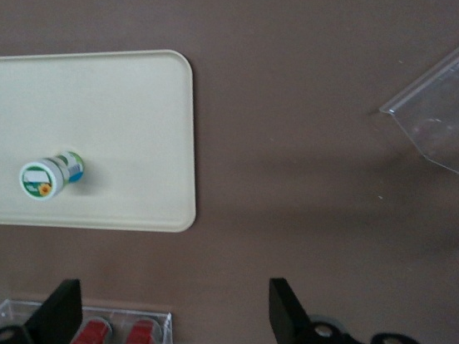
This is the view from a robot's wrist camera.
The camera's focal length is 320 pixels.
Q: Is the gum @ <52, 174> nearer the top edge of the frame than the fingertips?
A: Yes
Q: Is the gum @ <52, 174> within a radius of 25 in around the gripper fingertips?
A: Yes
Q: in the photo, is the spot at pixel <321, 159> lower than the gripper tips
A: No
